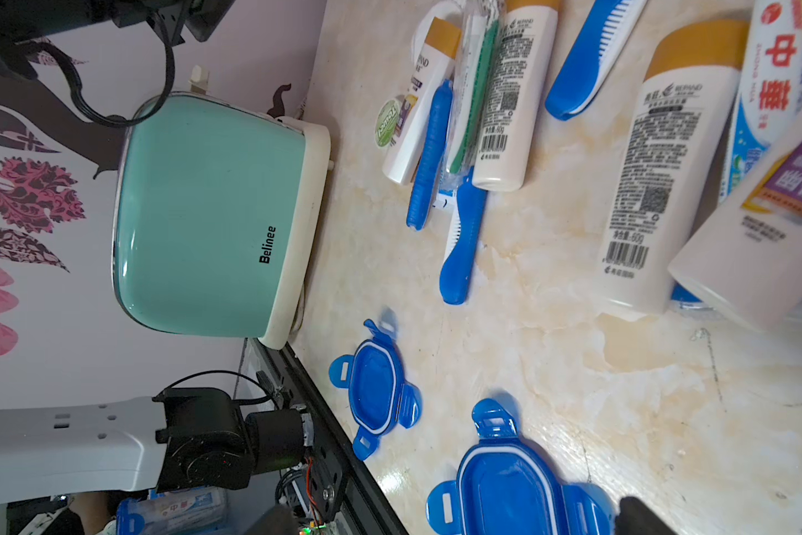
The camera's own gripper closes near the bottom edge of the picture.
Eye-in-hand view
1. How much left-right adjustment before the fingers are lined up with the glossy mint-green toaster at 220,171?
The lateral move that lines the hand up with the glossy mint-green toaster at 220,171 is 24.9 centimeters to the left.
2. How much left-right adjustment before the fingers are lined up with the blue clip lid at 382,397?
The lateral move that lines the hand up with the blue clip lid at 382,397 is 7.2 centimeters to the left.
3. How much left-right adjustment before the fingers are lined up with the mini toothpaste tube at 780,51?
The lateral move that lines the hand up with the mini toothpaste tube at 780,51 is 12.1 centimeters to the right.
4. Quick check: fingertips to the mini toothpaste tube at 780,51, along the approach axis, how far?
The forward offset of the mini toothpaste tube at 780,51 from the gripper's fingertips along the tool axis is 10.4 centimeters.
